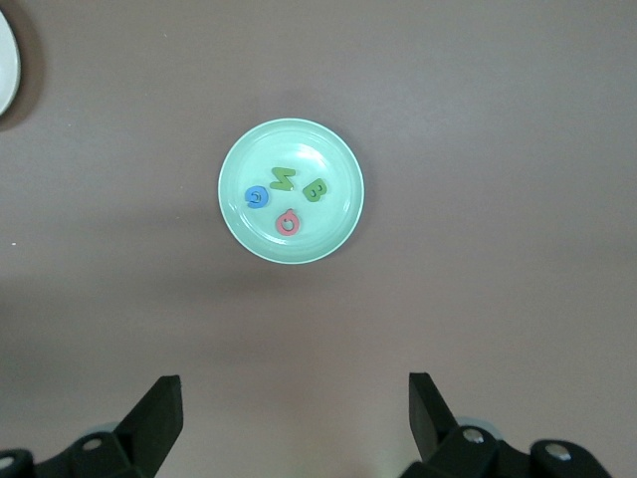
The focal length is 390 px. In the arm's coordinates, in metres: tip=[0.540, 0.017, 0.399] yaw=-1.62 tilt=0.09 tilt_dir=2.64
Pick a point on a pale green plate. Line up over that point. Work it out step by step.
Pale green plate: at (328, 234)
Spot straight below the gripper: (321, 226)
Offset right in the image ≈ 0.011 m
Offset up in the image ≈ -0.010 m
Image right, in the arm's axes = (cos(yaw), sin(yaw)) = (cos(-1.62), sin(-1.62)) = (-0.049, -0.999)
Image up, in the arm's axes = (-sin(yaw), cos(yaw)) = (0.999, -0.049)
Move = offset right × image right + offset up × image up = 0.011 × (-0.049, -0.999) + (-0.010) × (0.999, -0.049) = (-0.011, -0.010) m
Goal = tip + move = (0.540, 0.017) + (-0.011, -0.010) = (0.529, 0.007) m
Length of the move = √((-0.011)² + (-0.010)²) = 0.015 m
Lined up before the move (within 0.02 m)? 0.015 < 0.02, so yes
